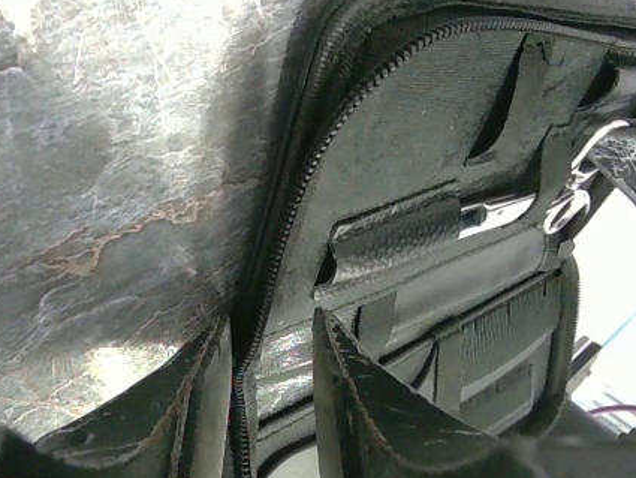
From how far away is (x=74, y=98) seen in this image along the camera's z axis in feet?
0.29

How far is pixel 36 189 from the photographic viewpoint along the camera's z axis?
0.305 ft

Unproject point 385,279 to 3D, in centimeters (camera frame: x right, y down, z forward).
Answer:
(2.0, 1.2, 18.0)

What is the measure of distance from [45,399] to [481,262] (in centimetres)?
16.0

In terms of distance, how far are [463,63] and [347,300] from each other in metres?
0.07

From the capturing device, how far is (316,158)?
0.12 metres

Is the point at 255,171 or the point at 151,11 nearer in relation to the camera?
the point at 151,11

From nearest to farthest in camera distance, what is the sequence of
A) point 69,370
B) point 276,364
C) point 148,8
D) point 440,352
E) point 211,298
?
point 148,8 < point 69,370 < point 211,298 < point 276,364 < point 440,352

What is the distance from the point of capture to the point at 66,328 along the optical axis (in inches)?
4.46

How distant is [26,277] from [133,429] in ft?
0.14

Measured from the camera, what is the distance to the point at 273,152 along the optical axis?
128 millimetres

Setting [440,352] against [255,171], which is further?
[440,352]

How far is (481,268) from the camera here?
0.23 m

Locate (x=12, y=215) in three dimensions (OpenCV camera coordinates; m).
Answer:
(-0.050, -0.004, 0.092)

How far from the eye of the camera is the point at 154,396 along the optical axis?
8.7cm

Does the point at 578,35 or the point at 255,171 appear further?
the point at 578,35

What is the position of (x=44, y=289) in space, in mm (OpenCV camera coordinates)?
(-50, 9, 104)

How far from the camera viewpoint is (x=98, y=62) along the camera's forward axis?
89 millimetres

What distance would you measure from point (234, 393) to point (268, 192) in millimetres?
55

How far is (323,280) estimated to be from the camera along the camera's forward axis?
154 mm

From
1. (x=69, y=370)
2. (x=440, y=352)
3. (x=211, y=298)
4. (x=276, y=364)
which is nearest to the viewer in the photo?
(x=69, y=370)

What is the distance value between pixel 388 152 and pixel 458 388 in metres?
0.14
